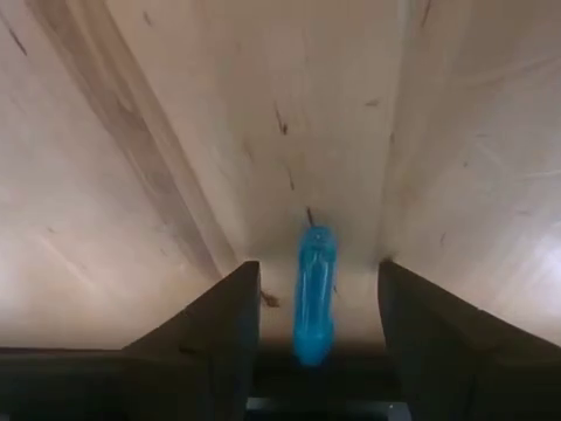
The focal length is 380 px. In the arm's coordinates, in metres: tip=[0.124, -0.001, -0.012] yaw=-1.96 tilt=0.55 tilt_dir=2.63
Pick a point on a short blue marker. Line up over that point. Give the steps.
Short blue marker: at (313, 291)
Spot straight below the gripper: (324, 277)
Offset right in the image ≈ -0.002 m
Offset up in the image ≈ 0.000 m
Image right, in the arm's axes = (cos(yaw), sin(yaw)) = (cos(-1.96), sin(-1.96)) = (-0.379, -0.925)
Image up, in the arm's axes = (-sin(yaw), cos(yaw)) = (0.925, -0.379)
Move = offset right × image right + offset up × image up = -0.002 × (-0.379, -0.925) + 0.000 × (0.925, -0.379) = (0.001, 0.002) m
New position = tip + move = (0.124, -0.001) + (0.001, 0.002) = (0.125, 0.001) m
Distance to move = √(0.001² + 0.002²) = 0.002 m
Already lined up (within 0.02 m)? 0.002 < 0.02, so yes
